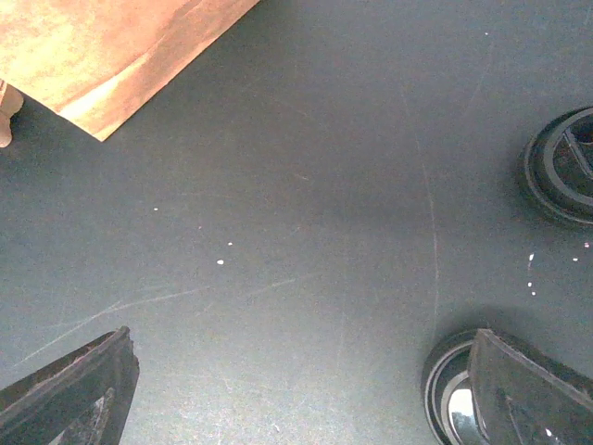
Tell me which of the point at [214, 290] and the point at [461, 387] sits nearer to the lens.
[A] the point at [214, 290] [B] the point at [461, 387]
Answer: [B]
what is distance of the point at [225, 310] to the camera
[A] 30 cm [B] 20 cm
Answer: [A]
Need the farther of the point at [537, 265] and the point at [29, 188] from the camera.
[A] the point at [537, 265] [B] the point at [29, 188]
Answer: [B]
